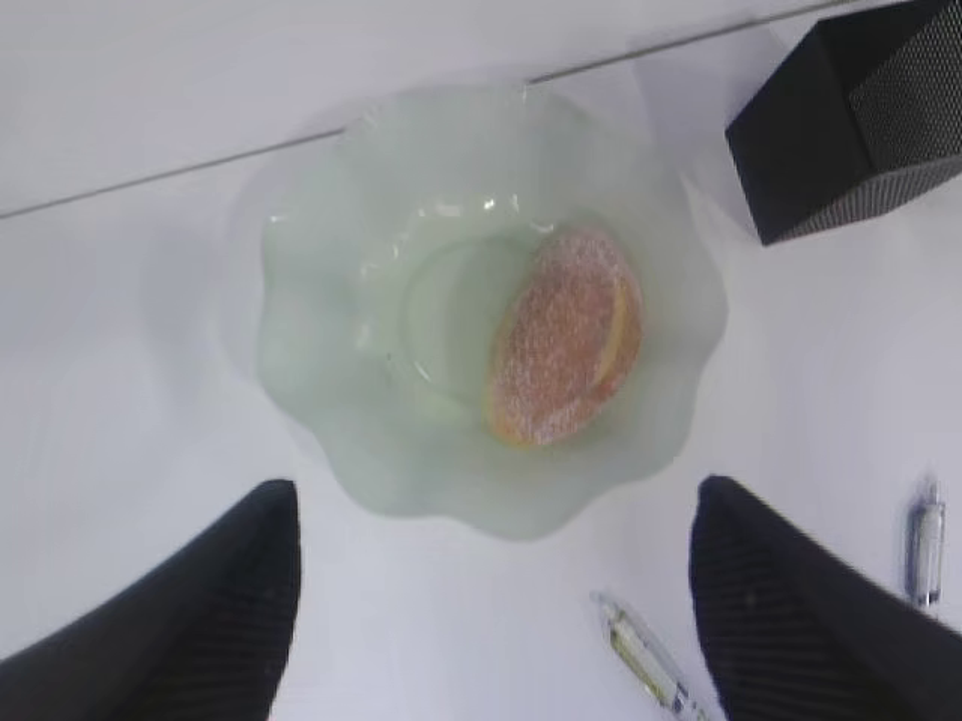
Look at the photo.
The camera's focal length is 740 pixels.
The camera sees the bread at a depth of 33.2 centimetres.
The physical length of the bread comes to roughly 11.2 centimetres.
